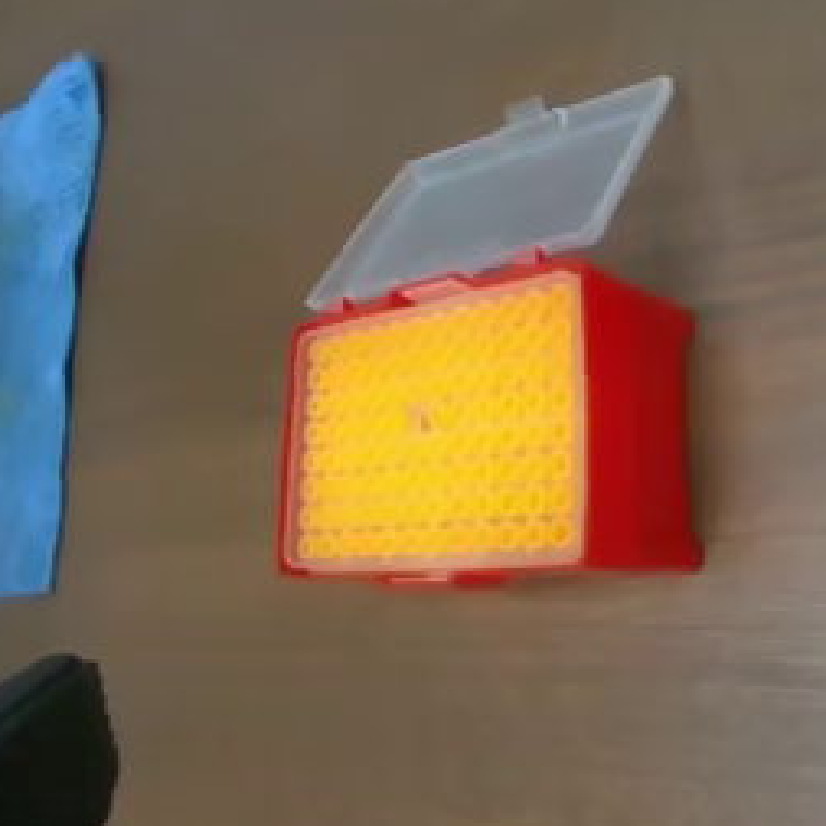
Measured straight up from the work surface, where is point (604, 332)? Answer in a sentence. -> Its height is 4.8 cm.
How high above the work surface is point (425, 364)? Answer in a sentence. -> Its height is 5.6 cm.
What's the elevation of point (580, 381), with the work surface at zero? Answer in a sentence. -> Its height is 5.7 cm.
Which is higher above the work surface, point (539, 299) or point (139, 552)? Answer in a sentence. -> It's point (539, 299).
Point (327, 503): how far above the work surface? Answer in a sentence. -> It's 5.7 cm up.
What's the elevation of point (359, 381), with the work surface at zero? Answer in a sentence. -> It's 5.6 cm up.
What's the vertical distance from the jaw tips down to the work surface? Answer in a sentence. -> I'd estimate 20.1 cm.
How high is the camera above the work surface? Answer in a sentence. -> The camera is at 28.3 cm.
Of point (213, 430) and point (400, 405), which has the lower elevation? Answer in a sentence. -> Point (213, 430) is lower.
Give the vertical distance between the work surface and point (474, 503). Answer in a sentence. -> It's 5.7 cm up.
